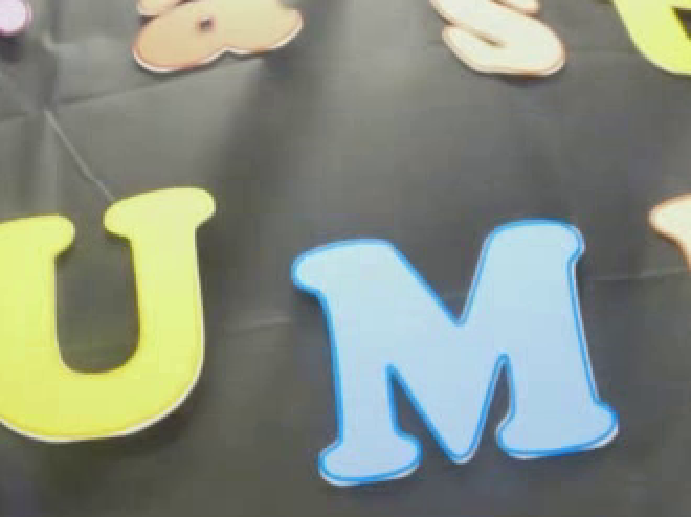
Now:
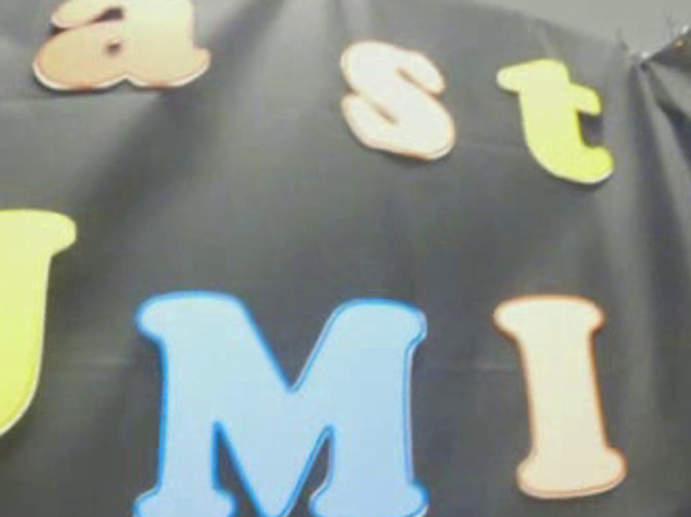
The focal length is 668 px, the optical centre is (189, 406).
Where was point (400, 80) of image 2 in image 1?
[494, 6]
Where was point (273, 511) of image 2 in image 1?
[460, 449]
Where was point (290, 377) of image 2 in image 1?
[454, 311]
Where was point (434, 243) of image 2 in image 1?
[572, 157]
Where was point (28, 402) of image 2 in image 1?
[198, 373]
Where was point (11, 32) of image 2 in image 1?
[102, 29]
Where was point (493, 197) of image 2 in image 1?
[618, 104]
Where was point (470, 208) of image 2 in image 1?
[598, 117]
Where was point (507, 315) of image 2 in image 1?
[662, 217]
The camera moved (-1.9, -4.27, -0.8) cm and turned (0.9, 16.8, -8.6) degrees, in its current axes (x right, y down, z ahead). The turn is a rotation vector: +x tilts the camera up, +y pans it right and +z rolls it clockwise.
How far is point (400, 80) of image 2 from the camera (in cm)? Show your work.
In image 1: (494, 6)
Lens distortion: too large to triangulate
Depth by eye ~ 97.8 cm
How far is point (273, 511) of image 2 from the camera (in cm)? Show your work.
In image 1: (460, 449)
Lens distortion: too large to triangulate
Depth by eye ~ 76.9 cm
